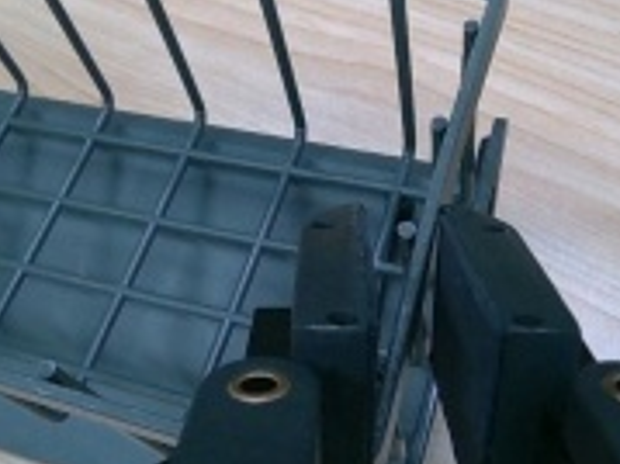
[request] Along the viewing direction, how far away is the basket at pixel <36, 226>? Answer in a sentence.
[reply] The range from the camera to the basket at pixel <36, 226> is 21.4 cm.
[request] distance camera the spot at <230, 379>
Answer in a sentence.
[reply] In this image, the depth of the spot at <230, 379> is roughly 7.4 cm.
[request] Roughly how much farther back than the spot at <188, 268> is the spot at <119, 98>? Answer in a sentence.
[reply] Seen from the camera, the spot at <119, 98> lies further off than the spot at <188, 268> by about 6.8 cm.
[request] In this image, is the spot at <372, 64> over 20 cm away from the camera?
[reply] Yes
[request] What depth would a depth sensor at the camera report for the spot at <490, 275>? Answer in a sentence.
[reply] The range from the camera to the spot at <490, 275> is 8.5 cm.
